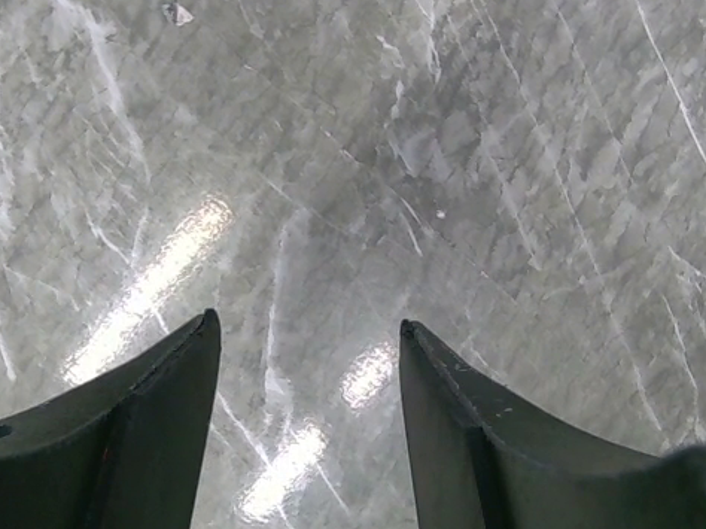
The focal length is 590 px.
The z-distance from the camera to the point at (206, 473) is 30 cm.
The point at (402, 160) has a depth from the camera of 29 cm.
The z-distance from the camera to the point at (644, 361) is 32 cm.
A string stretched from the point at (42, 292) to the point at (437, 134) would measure 21 cm.
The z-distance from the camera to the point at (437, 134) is 29 cm.
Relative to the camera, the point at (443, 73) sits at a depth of 29 cm.
